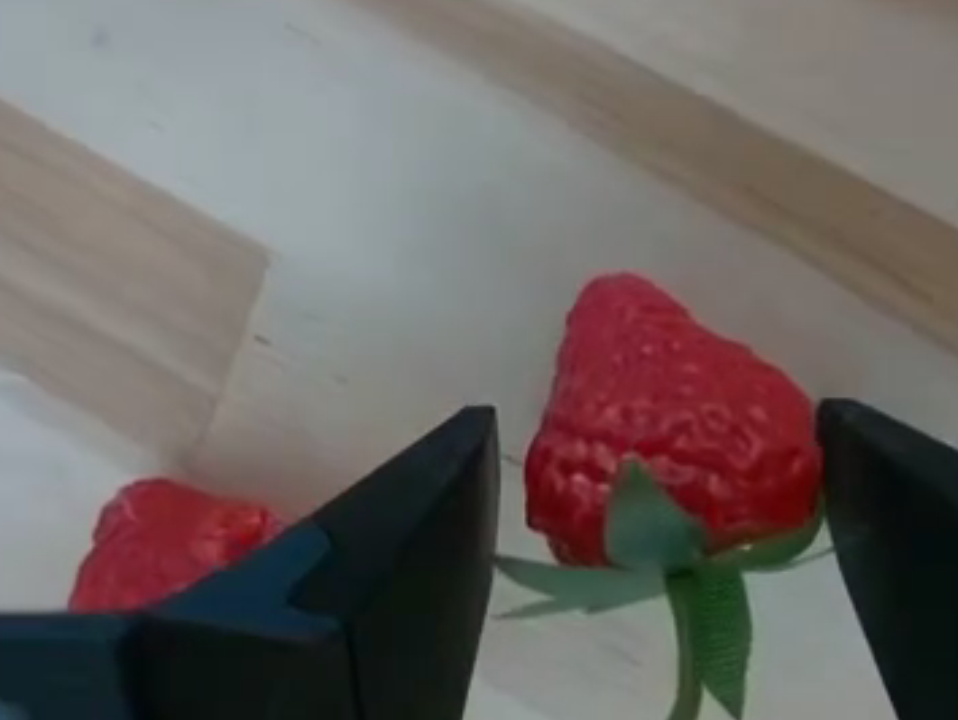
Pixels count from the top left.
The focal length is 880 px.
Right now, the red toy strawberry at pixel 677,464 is 2.2cm from the gripper tips.
